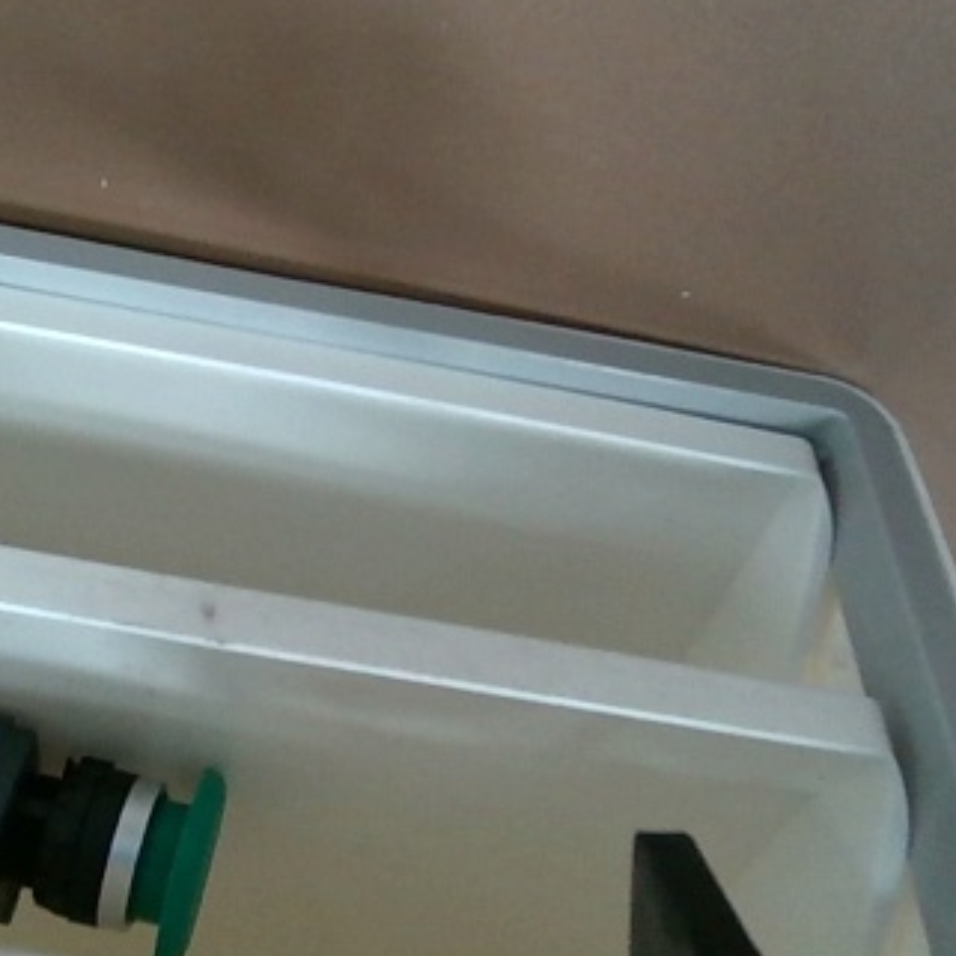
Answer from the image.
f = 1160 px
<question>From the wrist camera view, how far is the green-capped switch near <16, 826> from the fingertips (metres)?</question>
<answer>The gap from the gripper tips to the green-capped switch near <16, 826> is around 0.076 m.</answer>
